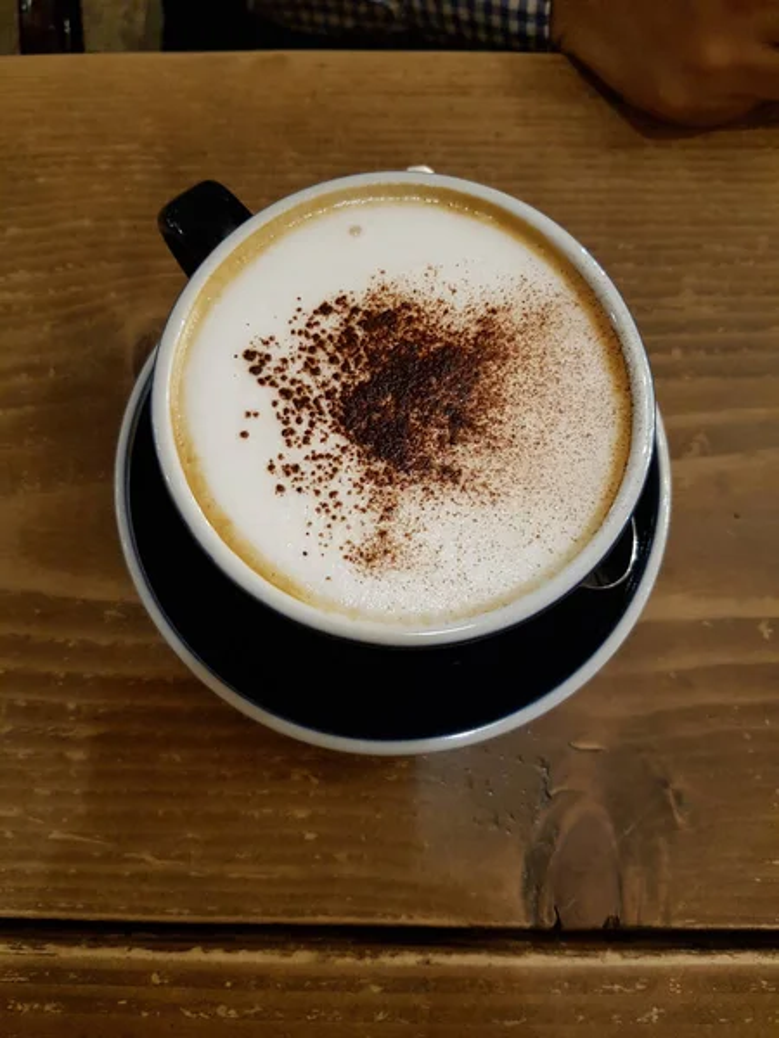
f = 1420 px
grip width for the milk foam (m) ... 0.097
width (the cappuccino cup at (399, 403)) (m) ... 0.111
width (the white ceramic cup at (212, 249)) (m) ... 0.111
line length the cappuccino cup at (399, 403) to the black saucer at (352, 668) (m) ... 0.064
